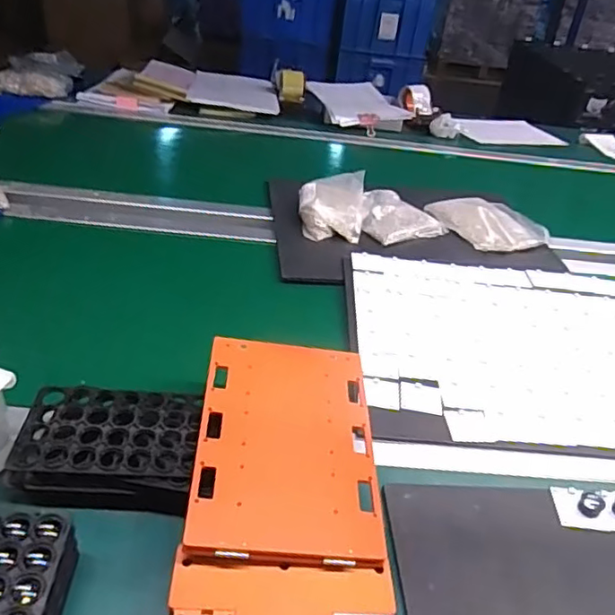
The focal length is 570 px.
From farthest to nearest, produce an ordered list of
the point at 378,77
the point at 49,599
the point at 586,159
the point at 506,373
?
the point at 378,77
the point at 586,159
the point at 506,373
the point at 49,599

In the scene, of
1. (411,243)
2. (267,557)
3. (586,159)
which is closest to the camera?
(267,557)

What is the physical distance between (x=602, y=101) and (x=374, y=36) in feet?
3.287

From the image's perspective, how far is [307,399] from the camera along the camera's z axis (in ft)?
1.859

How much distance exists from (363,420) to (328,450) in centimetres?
5.1

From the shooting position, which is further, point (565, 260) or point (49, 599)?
point (565, 260)

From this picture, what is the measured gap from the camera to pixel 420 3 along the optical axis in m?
2.365

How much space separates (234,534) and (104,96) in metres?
1.235

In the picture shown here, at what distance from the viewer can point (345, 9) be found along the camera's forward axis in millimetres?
2367

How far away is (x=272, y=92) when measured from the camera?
1.475 meters

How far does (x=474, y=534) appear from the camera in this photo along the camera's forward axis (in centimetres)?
53.2

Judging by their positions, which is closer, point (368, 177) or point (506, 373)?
point (506, 373)

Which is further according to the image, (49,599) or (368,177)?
(368,177)

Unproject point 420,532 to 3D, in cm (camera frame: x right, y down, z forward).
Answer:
(10.4, 20.6, 52.4)

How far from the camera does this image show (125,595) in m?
0.453

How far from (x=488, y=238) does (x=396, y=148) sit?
0.580m

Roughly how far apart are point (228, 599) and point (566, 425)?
1.461 feet

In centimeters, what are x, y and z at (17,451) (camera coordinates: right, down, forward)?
(-25.3, 12.5, 50.0)

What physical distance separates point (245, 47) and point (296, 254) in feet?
6.154

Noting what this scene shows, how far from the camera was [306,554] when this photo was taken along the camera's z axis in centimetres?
44.8

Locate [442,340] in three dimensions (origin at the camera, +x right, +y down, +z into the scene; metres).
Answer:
(0.180, 0.044, 0.766)

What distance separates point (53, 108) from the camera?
1306 millimetres

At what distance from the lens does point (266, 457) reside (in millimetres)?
507
